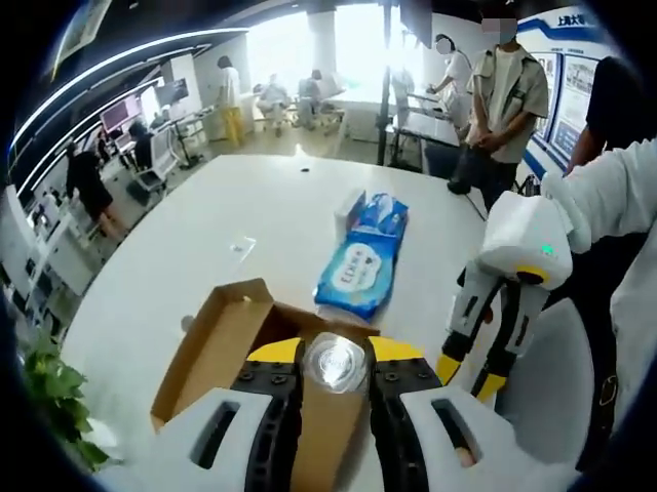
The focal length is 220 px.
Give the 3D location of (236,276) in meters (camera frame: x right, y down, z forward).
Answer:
(-0.215, 0.070, 0.428)

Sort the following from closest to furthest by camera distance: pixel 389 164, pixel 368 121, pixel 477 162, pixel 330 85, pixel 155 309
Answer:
pixel 155 309
pixel 477 162
pixel 389 164
pixel 368 121
pixel 330 85

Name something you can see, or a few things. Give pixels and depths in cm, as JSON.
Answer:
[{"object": "brown box", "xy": [221, 343], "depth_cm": 29.3}, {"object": "white table", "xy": [267, 205], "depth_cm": 59.2}]

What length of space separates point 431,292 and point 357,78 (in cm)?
441.0

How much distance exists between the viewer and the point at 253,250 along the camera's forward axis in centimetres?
47.7

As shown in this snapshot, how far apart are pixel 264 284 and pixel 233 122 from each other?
3.437 m

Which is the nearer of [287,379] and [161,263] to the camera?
[287,379]

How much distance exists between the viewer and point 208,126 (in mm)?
3147

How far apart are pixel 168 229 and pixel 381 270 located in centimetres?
66.6

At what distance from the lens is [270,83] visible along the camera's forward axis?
9.743 feet

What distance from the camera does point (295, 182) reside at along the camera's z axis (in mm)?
666

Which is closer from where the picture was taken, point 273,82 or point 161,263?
point 161,263

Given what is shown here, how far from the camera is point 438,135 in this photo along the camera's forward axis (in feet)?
2.300

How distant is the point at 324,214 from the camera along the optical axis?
0.549 m

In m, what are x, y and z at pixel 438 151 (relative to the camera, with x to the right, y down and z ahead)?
(0.857, -0.777, 1.549)

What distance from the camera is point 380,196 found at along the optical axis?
0.495 metres

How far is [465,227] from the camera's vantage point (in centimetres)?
49.9

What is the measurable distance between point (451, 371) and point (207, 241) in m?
0.585
